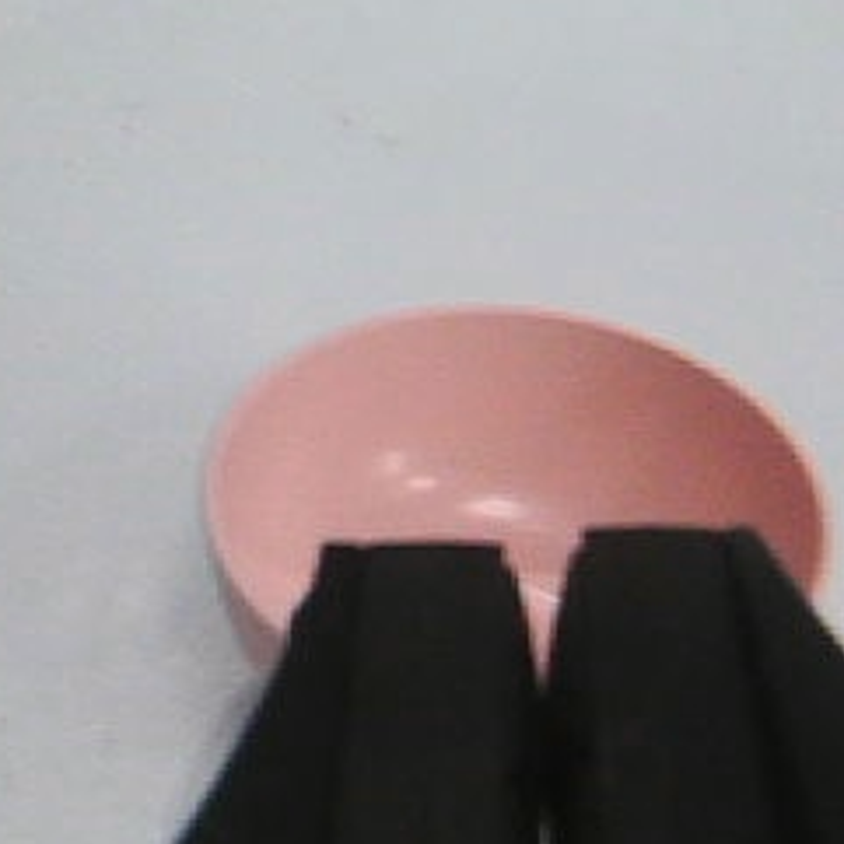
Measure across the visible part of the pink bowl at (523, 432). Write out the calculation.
Real size ~ 13.0 cm
Edge pixels: (207, 486), (810, 479)
Size in the image = sqrt((810 - 207)**2 + (486 - 479)**2) = 603 px
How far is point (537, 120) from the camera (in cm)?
63.6
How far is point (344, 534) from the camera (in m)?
0.406
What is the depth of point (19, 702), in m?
0.375
